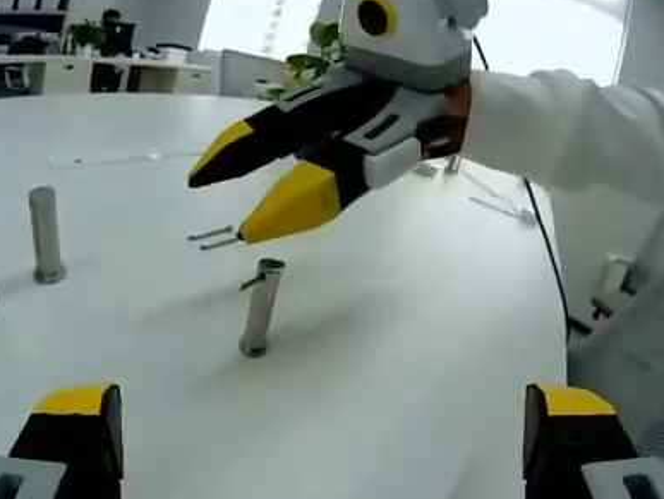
From where the picture was taken, point column 294, row 175 is about 6.7 inches away.
The nearer to the camera, of point column 126, row 30 and point column 165, row 465, is point column 165, row 465.
The distance separating point column 477, row 270 and point column 294, row 175 is roughly 13.5 inches.
From the lens, point column 577, row 282 is about 79.9 inches away.
In camera coordinates, point column 477, row 270 has a depth of 17.2 inches.
The distance from point column 162, row 187 to point column 306, row 283 is 8.6 inches.
The distance from point column 165, row 465 to point column 577, row 282 is 101.5 inches.
From where the picture was taken, point column 162, row 187 is about 15.2 inches away.
